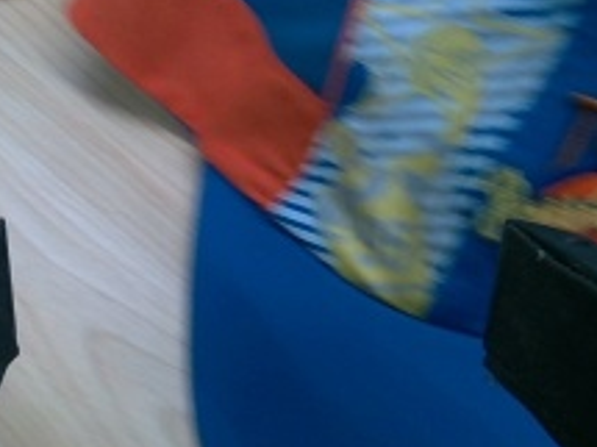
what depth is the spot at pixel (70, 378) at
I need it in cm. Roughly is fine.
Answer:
15 cm
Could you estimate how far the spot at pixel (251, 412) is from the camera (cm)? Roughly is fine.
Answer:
15 cm
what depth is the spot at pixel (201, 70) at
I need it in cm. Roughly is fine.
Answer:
17 cm
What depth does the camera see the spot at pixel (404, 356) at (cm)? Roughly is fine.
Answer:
16 cm
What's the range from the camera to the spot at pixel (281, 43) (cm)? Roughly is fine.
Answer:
15 cm
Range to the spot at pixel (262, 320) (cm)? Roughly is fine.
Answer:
16 cm
